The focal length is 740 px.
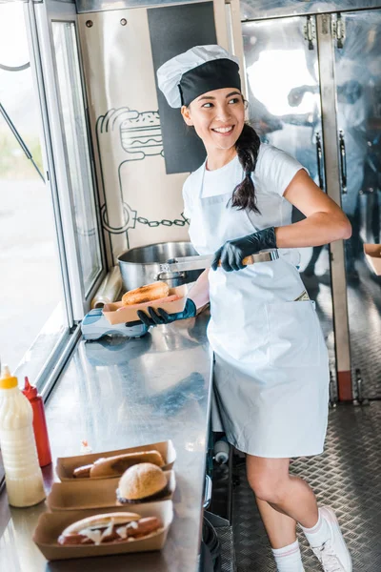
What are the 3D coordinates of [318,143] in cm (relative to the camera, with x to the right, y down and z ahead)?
(67, -74, 387)

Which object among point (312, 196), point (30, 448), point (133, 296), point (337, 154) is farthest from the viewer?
point (337, 154)

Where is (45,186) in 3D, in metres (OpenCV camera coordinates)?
(-0.56, -0.38, 2.86)

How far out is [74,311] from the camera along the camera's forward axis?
9.73 ft

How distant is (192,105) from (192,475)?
122cm

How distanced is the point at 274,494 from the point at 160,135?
1.72 m

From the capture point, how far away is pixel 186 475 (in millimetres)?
1724

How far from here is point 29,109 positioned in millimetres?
2787

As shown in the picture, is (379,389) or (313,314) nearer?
(313,314)

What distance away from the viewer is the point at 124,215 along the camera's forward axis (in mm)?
3439

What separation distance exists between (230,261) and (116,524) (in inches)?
37.8

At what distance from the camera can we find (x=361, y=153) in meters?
3.94

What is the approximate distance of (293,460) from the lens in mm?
3631

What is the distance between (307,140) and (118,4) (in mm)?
1215

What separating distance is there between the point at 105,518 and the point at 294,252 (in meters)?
1.23

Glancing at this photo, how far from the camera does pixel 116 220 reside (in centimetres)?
344

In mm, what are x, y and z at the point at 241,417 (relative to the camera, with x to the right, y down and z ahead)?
(164, 421, 2387)

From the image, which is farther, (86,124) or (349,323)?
(349,323)

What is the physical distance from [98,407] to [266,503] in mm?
726

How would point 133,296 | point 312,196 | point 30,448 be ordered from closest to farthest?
1. point 30,448
2. point 312,196
3. point 133,296

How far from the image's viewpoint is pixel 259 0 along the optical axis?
3705 millimetres

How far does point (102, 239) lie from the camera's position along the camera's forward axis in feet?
11.4

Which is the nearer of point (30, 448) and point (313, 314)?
point (30, 448)
